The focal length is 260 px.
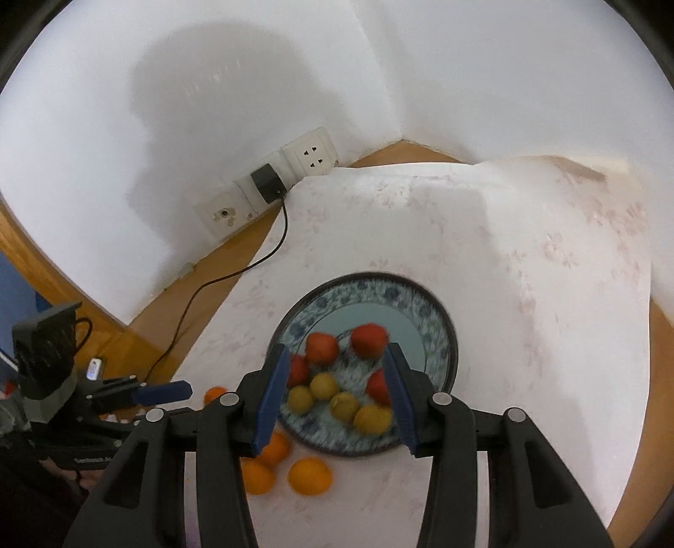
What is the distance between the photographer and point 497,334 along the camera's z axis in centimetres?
19.2

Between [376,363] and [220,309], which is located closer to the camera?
[376,363]

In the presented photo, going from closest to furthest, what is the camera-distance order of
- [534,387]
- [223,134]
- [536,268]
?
[534,387], [536,268], [223,134]

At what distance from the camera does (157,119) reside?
0.276 meters

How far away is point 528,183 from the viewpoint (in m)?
0.244

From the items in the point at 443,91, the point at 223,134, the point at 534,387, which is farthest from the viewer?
the point at 223,134

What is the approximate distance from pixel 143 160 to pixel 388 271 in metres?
0.420

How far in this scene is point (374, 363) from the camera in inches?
8.58

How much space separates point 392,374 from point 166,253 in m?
0.491

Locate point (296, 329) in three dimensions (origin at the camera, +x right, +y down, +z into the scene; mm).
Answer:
(-42, 48, 265)

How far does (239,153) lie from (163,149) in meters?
0.135

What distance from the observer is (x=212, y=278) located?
1.334ft

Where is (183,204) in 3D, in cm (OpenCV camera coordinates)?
(-27.0, -13.8, 38.8)

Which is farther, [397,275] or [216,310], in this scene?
[216,310]

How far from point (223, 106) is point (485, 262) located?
429 millimetres

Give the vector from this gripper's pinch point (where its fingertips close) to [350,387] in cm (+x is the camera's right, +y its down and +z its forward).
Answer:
(1.1, 5.4, 8.3)

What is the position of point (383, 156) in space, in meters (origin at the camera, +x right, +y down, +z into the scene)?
(0.089, -0.241, 0.451)

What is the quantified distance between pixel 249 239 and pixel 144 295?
28.3 centimetres

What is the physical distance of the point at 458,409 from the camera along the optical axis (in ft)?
0.227

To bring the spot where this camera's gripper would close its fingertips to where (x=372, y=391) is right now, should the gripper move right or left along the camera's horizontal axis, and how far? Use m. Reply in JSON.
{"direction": "right", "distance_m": 0.026}

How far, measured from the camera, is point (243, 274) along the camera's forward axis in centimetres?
37.5

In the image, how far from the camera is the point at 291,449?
194 mm

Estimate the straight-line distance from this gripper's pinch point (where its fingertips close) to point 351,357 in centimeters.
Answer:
10.7

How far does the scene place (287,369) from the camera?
108mm

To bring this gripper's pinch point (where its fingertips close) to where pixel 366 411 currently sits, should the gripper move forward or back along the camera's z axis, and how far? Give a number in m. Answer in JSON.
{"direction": "forward", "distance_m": 0.043}

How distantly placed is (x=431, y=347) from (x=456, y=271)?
90 millimetres

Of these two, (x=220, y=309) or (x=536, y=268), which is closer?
(x=536, y=268)
